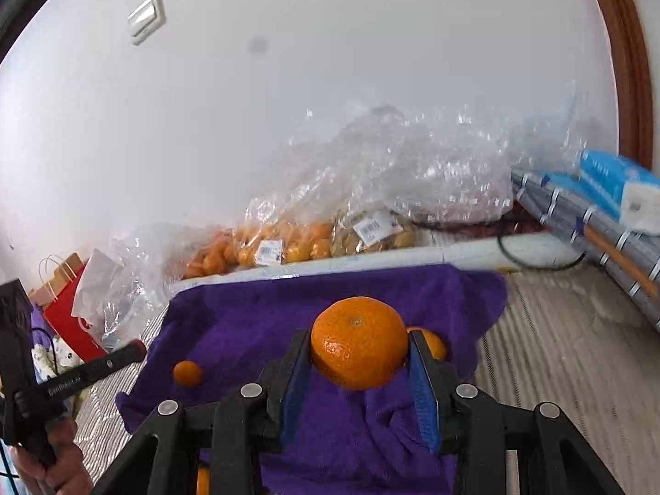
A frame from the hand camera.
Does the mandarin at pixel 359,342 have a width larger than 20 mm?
yes
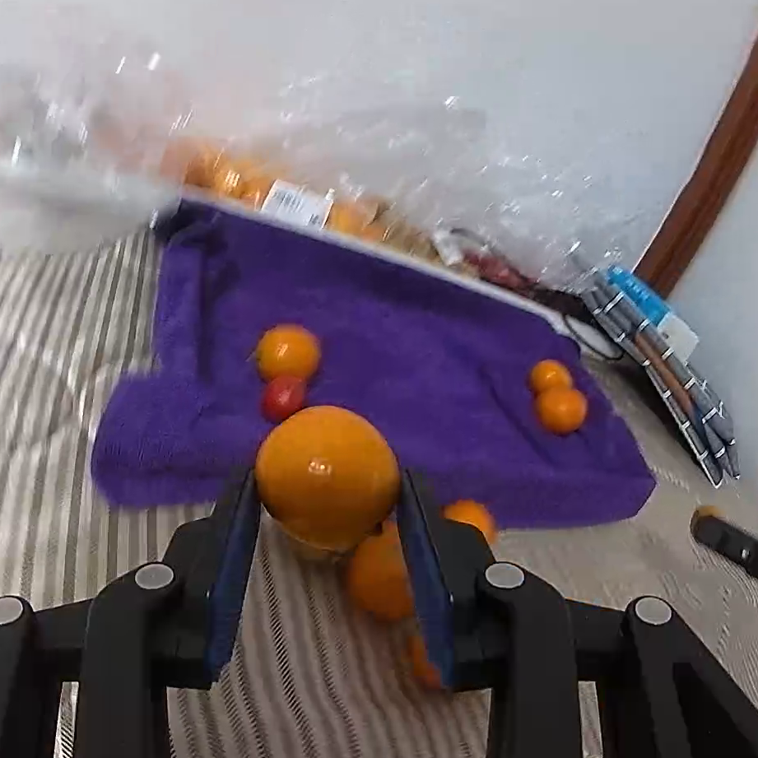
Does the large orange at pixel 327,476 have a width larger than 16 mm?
yes
